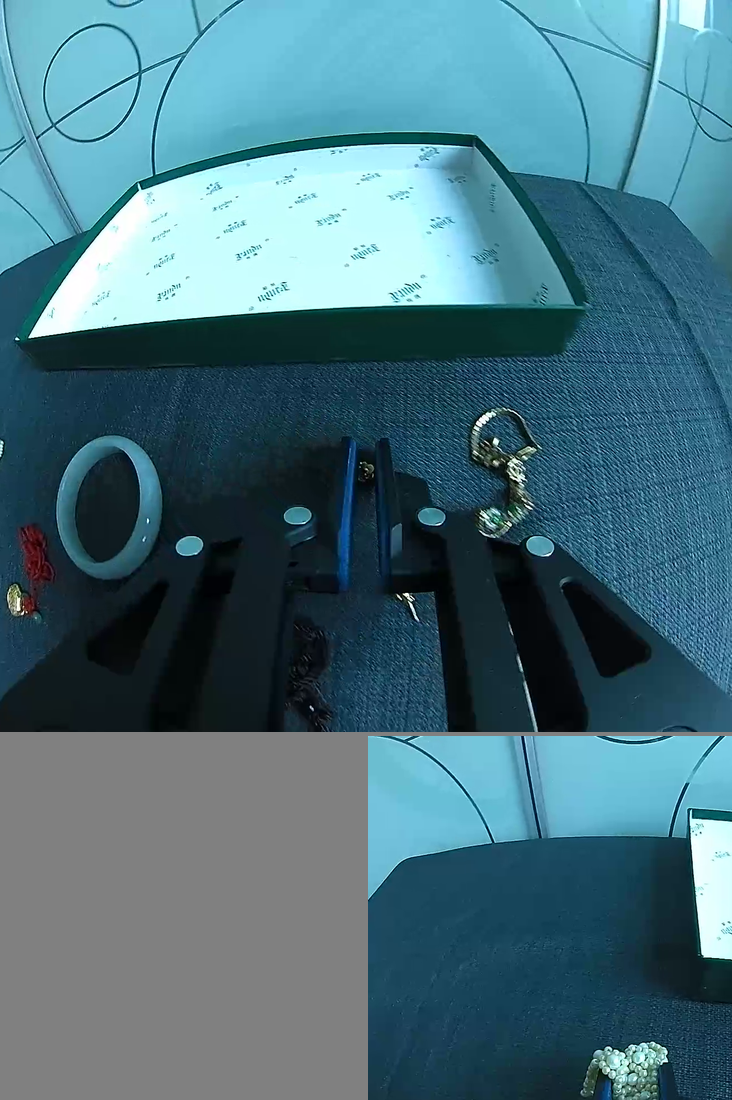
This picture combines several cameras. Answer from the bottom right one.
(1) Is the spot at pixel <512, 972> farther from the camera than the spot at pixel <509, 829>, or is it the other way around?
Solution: spot at pixel <509, 829>
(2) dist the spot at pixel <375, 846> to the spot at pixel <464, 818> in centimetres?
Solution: 18.0
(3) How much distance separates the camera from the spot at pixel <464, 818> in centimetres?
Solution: 42.3
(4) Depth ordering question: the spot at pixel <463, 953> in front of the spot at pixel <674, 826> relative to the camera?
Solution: yes
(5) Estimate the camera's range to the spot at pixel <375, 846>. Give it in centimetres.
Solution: 48.4
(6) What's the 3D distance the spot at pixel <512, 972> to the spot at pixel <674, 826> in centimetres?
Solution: 25.6
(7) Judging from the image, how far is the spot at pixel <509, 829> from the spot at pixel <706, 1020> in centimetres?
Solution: 34.1
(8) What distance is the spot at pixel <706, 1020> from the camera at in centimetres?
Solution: 15.8
